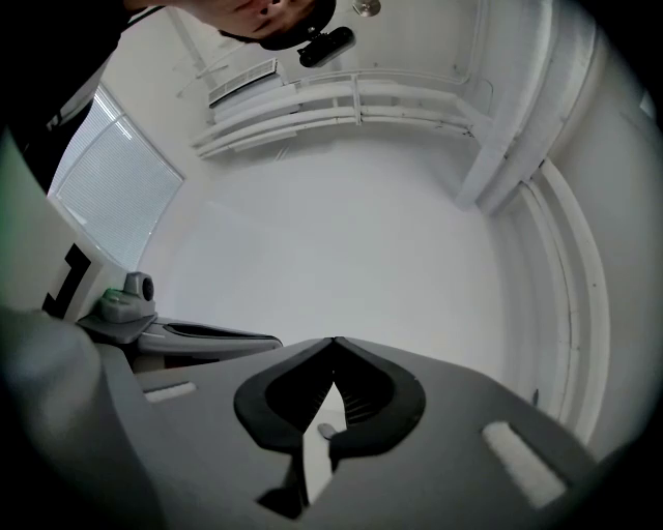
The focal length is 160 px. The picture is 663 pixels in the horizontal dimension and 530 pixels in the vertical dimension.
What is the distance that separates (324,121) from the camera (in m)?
1.121

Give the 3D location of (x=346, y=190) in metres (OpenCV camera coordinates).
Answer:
(0.099, -0.541, 1.111)

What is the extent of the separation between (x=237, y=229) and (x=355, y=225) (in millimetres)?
970

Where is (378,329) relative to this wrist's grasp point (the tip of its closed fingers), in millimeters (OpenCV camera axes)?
(234, 283, 627)

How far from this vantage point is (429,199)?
3.157ft

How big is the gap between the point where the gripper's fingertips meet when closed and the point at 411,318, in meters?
0.772

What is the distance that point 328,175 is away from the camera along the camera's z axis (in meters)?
1.217

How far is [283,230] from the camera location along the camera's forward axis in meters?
1.075

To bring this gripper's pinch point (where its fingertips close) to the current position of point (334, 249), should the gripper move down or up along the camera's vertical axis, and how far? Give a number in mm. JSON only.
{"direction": "up", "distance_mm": 131}

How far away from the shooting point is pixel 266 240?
1.070 meters

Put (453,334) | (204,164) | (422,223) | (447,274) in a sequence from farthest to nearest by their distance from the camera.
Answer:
(204,164) > (422,223) > (447,274) > (453,334)

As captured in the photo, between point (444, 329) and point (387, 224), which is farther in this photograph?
point (387, 224)

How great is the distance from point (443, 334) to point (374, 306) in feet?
1.295

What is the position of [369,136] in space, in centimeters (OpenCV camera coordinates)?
(38.4, -135.7, 138.1)

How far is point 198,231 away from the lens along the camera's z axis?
1.309m

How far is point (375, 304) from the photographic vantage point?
0.782 metres

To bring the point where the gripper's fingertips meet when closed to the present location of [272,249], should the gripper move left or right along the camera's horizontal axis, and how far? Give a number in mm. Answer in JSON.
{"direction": "left", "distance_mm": 406}

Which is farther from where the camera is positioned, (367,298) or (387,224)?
(387,224)

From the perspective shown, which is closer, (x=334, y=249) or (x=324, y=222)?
(x=334, y=249)

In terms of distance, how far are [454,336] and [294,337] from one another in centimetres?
84.2

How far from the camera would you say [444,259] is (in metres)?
0.797

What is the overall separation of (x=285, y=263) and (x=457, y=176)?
1521mm

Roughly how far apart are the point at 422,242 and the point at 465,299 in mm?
410

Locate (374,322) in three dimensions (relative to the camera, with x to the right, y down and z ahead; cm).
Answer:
(20.8, 30.2, 75.0)

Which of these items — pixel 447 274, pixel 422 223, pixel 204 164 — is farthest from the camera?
pixel 204 164

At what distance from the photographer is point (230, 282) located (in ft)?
3.259

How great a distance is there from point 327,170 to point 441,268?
1167 mm
